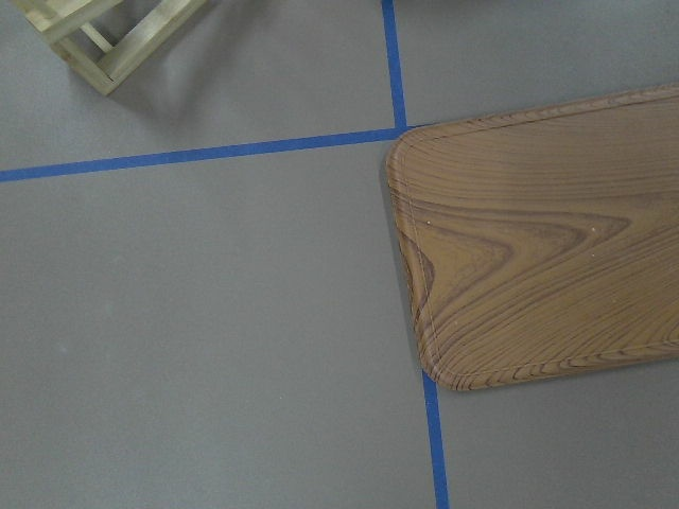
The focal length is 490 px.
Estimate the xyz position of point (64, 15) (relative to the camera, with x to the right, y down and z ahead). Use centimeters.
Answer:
(-19.3, -16.9, 34.3)

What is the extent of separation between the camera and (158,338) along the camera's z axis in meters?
0.416

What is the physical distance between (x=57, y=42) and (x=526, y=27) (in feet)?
1.227

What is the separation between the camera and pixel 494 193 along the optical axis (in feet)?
1.315

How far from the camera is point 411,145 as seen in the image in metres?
0.408

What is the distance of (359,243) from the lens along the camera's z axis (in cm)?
41.5

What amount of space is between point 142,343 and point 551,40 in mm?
433

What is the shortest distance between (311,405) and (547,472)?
19.4cm

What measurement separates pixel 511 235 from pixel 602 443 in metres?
0.179

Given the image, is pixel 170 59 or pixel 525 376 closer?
pixel 525 376

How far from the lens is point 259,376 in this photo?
1.341 feet

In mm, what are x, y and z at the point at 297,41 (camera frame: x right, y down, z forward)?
(-37, -190, 435)

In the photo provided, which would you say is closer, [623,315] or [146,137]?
[623,315]

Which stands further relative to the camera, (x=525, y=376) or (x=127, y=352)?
(x=127, y=352)

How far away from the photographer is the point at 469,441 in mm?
395

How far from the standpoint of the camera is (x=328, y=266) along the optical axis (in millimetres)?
414

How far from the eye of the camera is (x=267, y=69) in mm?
434

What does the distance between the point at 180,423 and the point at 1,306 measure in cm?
18.8

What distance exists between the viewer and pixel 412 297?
0.399m

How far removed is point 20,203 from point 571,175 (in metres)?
0.470

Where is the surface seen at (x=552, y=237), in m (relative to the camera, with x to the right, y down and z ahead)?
(0.170, -0.016, 0.395)
